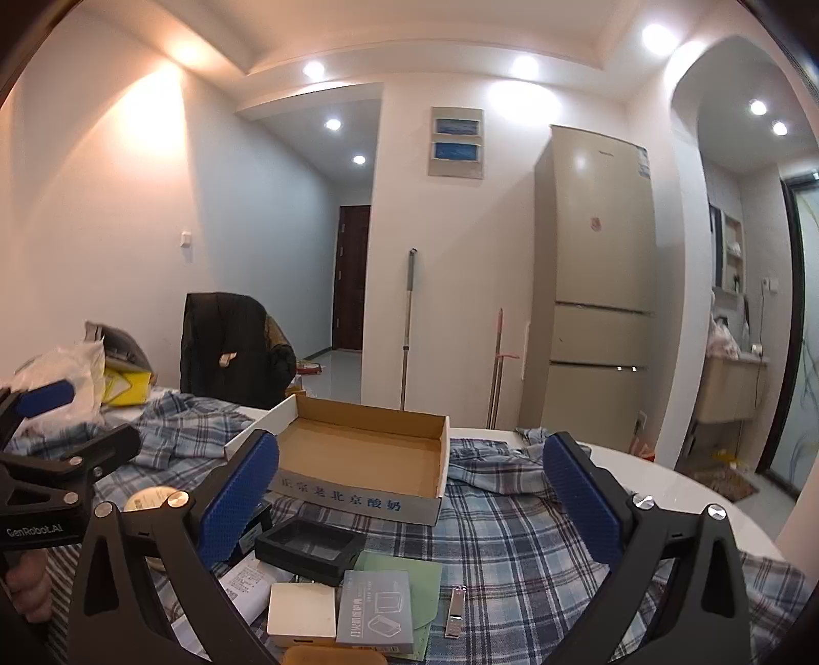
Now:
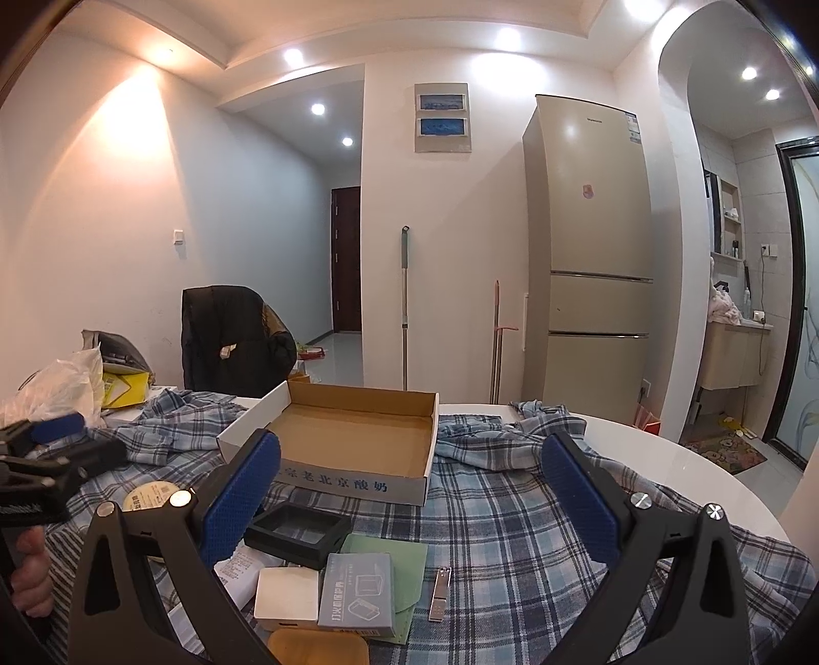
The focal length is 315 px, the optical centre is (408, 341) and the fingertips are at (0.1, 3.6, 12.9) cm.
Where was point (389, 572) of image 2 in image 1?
[408, 589]
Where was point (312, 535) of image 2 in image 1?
[324, 551]
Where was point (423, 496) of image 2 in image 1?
[435, 517]
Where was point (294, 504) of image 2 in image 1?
[304, 519]
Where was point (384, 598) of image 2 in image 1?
[404, 615]
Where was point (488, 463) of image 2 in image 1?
[497, 487]
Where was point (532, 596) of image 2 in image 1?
[544, 613]
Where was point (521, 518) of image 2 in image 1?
[531, 540]
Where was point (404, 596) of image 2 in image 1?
[421, 613]
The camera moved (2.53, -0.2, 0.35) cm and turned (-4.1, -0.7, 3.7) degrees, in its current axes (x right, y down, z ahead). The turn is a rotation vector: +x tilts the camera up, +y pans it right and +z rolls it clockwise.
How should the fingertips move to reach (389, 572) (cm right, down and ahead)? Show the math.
Match in image 1: (408, 589)
Lens distortion: too large to triangulate
Depth: about 17.1 cm
Right of the camera: about -1.2 cm
Down from the camera: about 15.6 cm
Offset = (right, down, depth) - fingertips = (-1.2, 15.6, 17.1) - (0.1, 3.6, 12.9) = (-1.3, 12.0, 4.2) cm
Between the fingers? no
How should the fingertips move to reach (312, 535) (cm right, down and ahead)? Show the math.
Match in image 1: (324, 551)
Lens distortion: too large to triangulate
Depth: about 23.0 cm
Right of the camera: about -8.4 cm
Down from the camera: about 17.1 cm
Offset = (right, down, depth) - fingertips = (-8.4, 17.1, 23.0) - (0.1, 3.6, 12.9) = (-8.5, 13.5, 10.1) cm
Between the fingers? no
